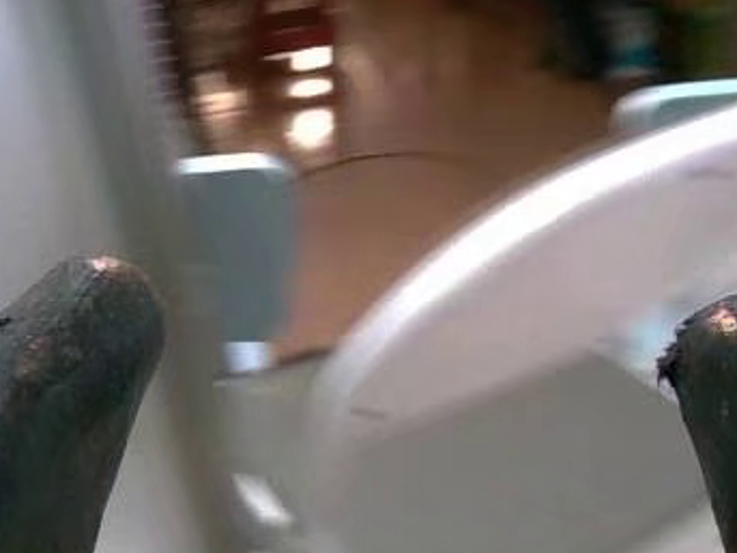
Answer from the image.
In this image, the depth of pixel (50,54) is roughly 41cm.
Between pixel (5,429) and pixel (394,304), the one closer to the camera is pixel (5,429).
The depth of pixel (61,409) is 7cm.
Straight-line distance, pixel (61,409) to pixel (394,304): 29cm.
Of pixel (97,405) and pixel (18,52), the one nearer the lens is pixel (97,405).
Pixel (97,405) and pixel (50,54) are 37cm apart.
